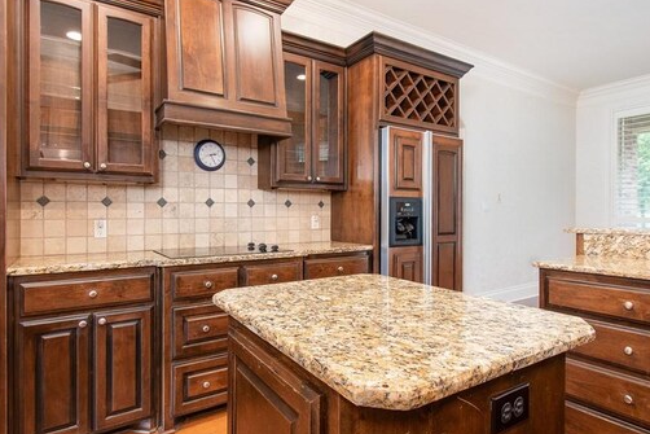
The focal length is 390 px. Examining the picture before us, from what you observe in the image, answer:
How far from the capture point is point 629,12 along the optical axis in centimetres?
370

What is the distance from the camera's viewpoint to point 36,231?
2249 mm

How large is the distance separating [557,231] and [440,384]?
5760mm

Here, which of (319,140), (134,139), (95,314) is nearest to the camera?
(95,314)

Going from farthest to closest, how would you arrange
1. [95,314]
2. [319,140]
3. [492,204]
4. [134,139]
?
[492,204], [319,140], [134,139], [95,314]

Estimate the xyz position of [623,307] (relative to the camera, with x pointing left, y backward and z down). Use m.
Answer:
(-1.32, -1.74, 0.40)

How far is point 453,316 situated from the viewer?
1000 mm

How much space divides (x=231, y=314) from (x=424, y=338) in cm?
54

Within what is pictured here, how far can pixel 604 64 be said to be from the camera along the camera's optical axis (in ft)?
16.0

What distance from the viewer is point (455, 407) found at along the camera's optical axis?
2.33 feet

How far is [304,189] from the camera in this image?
311 cm

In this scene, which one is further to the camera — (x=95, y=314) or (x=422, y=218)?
(x=422, y=218)

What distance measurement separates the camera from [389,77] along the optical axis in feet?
9.99

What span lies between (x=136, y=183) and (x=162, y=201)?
28 cm

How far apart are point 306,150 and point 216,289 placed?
4.18 feet

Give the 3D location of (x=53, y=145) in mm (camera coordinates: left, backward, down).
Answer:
(1442, -2107, -374)

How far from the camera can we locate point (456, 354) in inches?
28.6

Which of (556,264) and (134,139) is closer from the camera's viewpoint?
(556,264)

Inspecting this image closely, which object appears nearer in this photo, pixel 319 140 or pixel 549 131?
pixel 319 140

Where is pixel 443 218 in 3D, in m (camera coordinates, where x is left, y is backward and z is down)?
(-0.95, -3.19, 0.02)

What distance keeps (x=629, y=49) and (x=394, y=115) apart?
3.36 metres

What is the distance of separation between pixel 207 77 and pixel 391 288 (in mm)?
1753

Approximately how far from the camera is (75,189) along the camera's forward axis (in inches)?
93.7
